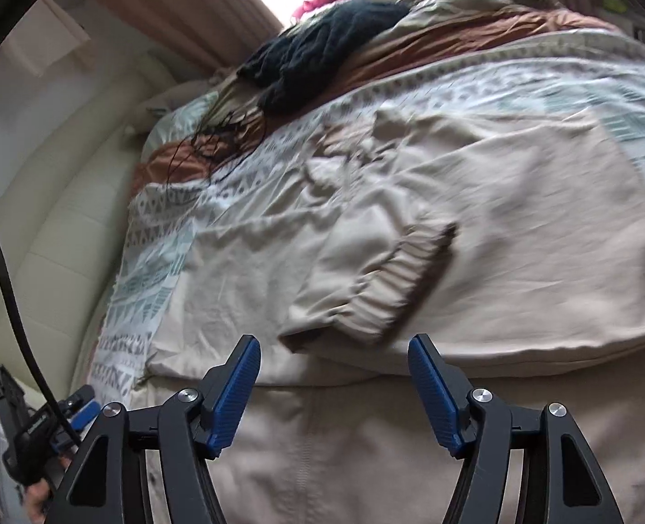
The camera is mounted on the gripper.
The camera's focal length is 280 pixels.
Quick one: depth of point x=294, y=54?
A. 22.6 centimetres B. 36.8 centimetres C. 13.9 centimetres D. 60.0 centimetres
D
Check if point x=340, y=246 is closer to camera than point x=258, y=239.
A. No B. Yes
B
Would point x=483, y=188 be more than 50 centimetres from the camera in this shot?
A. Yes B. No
B
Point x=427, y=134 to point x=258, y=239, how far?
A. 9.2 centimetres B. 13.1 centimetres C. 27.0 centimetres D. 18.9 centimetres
C
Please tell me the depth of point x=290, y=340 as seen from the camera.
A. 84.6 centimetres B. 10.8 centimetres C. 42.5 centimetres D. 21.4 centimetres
D
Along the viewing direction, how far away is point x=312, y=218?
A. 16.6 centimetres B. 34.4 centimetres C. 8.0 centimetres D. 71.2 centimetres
B
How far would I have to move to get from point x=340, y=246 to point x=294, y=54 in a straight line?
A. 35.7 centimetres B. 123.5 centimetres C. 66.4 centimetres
C
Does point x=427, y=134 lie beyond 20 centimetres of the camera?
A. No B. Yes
B
